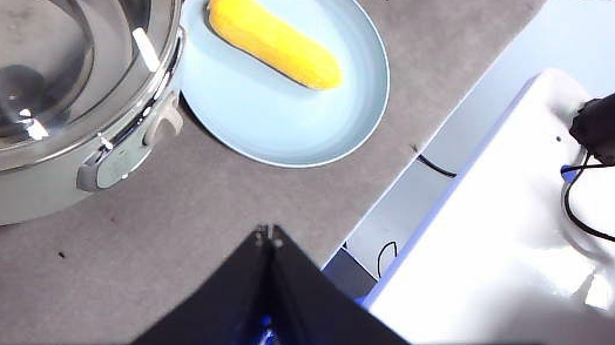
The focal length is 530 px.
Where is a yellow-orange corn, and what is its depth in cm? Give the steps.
Position in the image: (271, 40)
Edge pixels: (262, 61), (288, 23)
Size in pixels = √((288 - 262)² + (61 - 23)²) = 46 px
Actual size ≈ 4.0 cm
Distance = focal length · actual size / size in pixels = 530 · 4.0 / 46 = 46.1 cm
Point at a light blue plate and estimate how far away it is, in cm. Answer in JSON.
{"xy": [342, 117], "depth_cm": 48.1}
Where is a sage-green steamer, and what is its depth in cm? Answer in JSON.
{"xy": [14, 198], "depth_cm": 30.9}
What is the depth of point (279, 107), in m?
0.471
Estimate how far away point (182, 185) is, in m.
0.431
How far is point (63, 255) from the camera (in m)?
0.392
